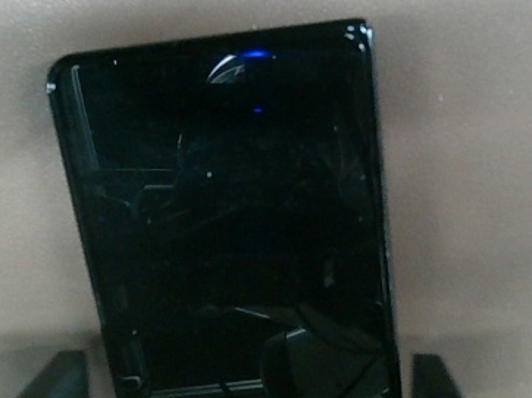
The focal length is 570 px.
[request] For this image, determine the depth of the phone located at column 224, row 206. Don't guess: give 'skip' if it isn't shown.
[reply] roughly 12.6 centimeters
